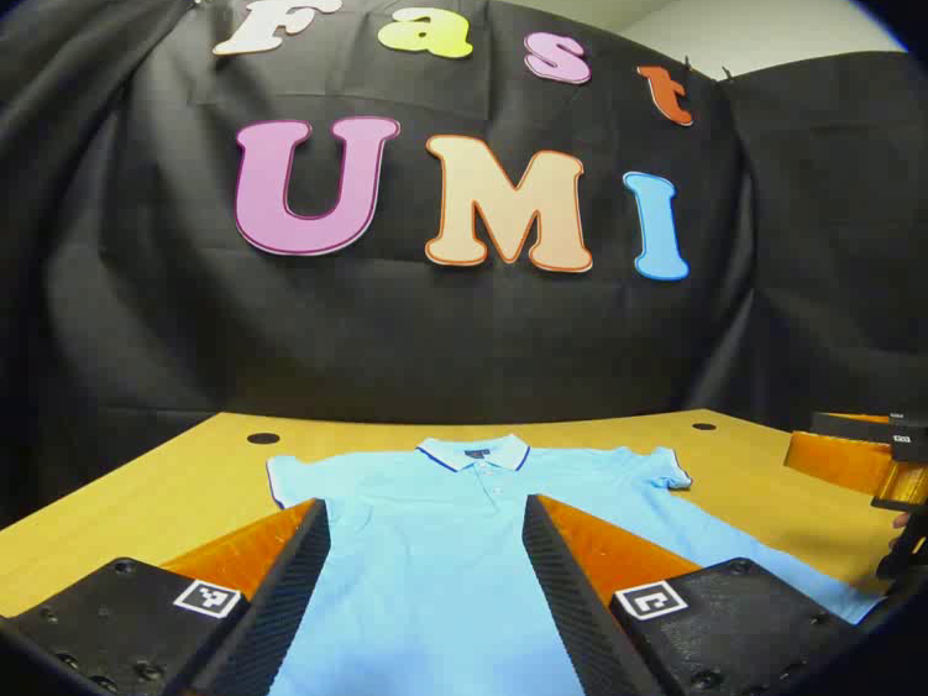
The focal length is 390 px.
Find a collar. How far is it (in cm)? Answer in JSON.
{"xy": [508, 449], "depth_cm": 52.8}
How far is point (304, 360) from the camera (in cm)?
67.5
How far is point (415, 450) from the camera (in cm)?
53.9
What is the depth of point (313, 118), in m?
0.64
